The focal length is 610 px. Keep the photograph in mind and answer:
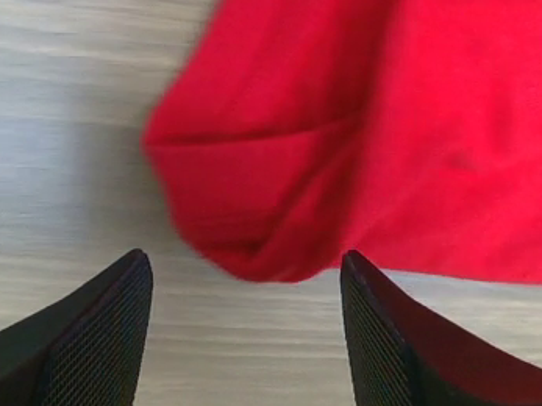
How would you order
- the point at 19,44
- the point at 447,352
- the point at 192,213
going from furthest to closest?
the point at 192,213, the point at 19,44, the point at 447,352

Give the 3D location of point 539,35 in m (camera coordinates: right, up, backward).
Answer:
(0.071, 0.045, -0.161)

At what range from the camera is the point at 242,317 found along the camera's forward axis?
0.608 ft

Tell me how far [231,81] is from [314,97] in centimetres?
2.2

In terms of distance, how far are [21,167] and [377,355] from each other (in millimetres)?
104

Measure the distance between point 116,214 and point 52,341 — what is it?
0.259ft

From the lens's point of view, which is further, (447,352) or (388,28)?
(388,28)

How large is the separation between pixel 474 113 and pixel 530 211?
38mm

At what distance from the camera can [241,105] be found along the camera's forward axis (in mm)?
158

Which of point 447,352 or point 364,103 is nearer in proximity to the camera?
point 447,352

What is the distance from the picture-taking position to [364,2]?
15.2 centimetres

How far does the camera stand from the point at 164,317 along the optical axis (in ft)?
0.594

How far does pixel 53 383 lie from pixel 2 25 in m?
0.094

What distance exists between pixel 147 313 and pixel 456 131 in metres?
0.096

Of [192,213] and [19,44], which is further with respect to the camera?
[192,213]

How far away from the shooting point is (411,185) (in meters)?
0.172

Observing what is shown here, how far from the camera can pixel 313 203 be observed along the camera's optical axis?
17.0 cm

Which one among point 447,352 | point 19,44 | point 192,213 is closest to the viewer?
point 447,352

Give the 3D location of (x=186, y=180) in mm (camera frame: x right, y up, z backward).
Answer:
(-23, 6, -164)

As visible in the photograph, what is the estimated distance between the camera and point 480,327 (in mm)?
201

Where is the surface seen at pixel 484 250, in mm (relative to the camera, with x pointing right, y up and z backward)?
(65, -14, -186)

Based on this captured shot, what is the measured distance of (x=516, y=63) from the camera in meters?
0.163

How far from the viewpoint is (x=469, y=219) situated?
0.181 metres
